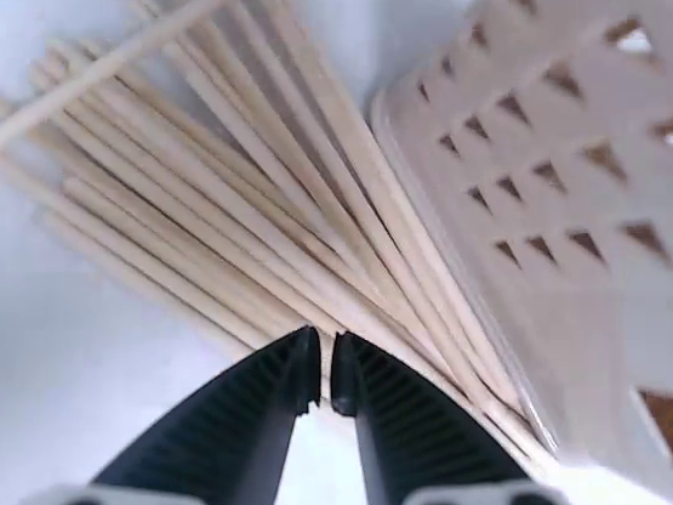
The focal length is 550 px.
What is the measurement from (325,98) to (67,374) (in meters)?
0.114

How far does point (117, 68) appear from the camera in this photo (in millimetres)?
166

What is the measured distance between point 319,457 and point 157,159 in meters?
0.105

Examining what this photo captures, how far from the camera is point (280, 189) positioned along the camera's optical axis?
0.566 ft

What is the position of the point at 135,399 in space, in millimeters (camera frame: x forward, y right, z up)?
(166, -60, -44)

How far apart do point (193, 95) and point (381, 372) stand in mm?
106

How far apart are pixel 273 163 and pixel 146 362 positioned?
72 mm

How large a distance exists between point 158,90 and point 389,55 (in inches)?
2.90

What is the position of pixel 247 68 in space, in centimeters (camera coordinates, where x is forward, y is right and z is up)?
(17.1, -2.7, 5.7)

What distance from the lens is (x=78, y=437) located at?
164mm

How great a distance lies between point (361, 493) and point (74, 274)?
11.2 centimetres

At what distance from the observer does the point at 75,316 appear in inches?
6.43

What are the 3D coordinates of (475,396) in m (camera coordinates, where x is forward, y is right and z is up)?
(0.178, 0.045, -0.047)

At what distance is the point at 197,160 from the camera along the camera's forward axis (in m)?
0.169

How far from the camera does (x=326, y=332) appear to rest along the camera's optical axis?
0.173m

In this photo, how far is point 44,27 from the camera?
16.3 cm

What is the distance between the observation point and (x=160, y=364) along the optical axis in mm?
167

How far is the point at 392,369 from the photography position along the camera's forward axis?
0.375ft
